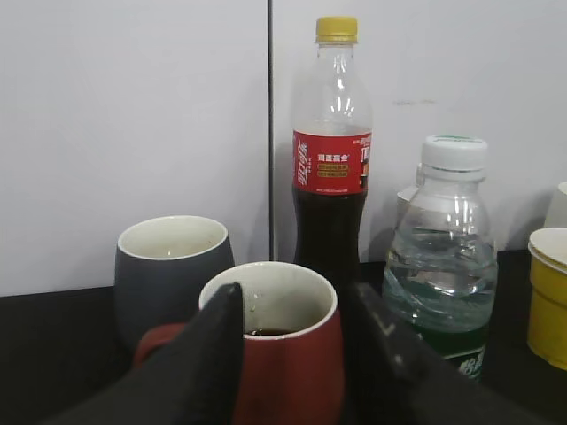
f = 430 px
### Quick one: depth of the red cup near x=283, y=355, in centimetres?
Its depth is about 20.4 cm.

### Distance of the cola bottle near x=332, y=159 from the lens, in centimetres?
32.3 cm from the camera.

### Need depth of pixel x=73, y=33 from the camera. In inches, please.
Somewhere near 14.1 in.

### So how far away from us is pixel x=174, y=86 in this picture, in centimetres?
Close to 38.5 cm.

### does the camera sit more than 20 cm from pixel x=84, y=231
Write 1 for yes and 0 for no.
1

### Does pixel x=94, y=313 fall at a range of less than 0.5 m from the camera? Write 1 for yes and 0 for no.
1

